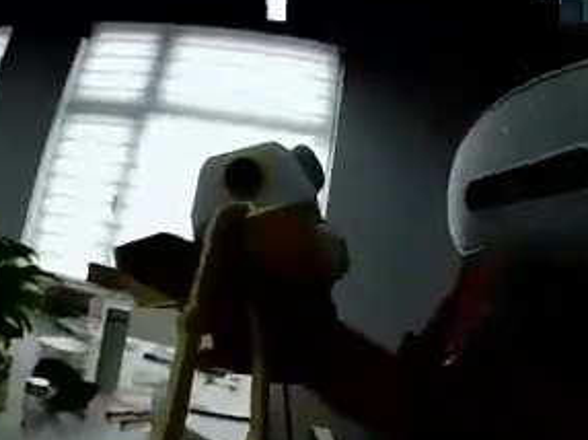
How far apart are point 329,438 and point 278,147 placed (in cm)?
118.8

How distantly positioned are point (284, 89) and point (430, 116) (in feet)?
2.92

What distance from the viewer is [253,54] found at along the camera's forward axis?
2.55 m

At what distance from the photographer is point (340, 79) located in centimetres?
251.9

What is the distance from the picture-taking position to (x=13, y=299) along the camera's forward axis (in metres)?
0.72

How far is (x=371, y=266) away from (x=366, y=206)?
1.065ft

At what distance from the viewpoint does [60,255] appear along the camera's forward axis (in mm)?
2231

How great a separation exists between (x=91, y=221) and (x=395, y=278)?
174.7 centimetres

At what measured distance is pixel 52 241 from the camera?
88.32 inches

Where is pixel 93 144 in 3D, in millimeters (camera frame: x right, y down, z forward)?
(-1180, -474, 2370)

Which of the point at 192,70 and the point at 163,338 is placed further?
the point at 192,70

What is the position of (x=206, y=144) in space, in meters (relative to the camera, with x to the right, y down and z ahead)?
(-0.491, -0.436, 2.425)

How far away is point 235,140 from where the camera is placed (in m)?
2.44

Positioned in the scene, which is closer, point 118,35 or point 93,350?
point 93,350

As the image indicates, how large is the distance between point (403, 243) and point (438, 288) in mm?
326

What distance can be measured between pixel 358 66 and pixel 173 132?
3.864 ft

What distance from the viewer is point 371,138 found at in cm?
243.9

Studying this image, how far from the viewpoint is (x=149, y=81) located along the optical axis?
8.082 ft

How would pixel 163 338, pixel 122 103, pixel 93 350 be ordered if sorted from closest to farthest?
pixel 93 350 < pixel 163 338 < pixel 122 103

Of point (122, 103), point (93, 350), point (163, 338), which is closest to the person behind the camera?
point (93, 350)

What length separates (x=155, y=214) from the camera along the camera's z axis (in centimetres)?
233.1

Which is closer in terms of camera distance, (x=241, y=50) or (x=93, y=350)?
(x=93, y=350)

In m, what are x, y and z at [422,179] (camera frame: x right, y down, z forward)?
(0.746, -0.238, 2.421)
